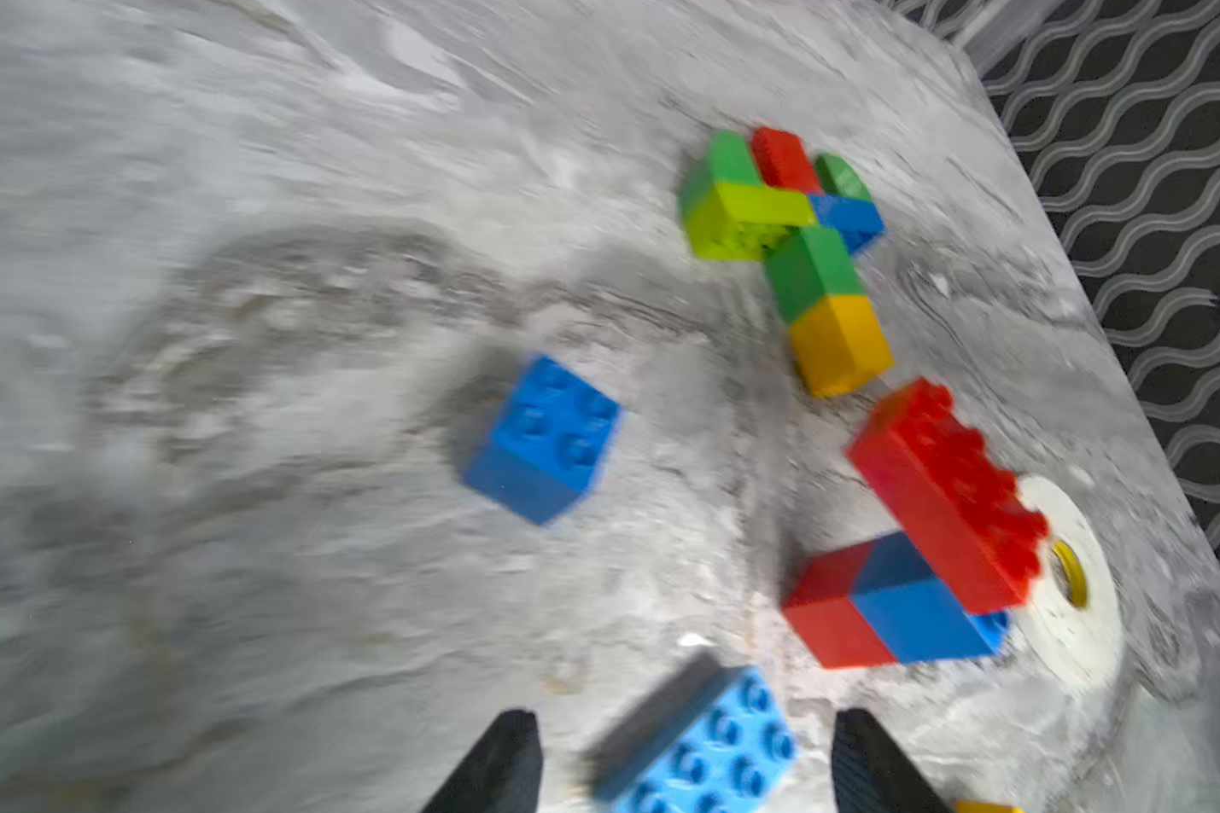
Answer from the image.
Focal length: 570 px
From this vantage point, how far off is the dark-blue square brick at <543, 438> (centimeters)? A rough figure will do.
16
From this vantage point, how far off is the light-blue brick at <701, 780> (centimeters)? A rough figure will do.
17
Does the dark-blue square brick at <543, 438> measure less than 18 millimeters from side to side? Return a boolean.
false
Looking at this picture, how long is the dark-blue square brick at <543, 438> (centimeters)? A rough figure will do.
4
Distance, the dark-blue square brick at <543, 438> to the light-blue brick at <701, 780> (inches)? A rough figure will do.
4
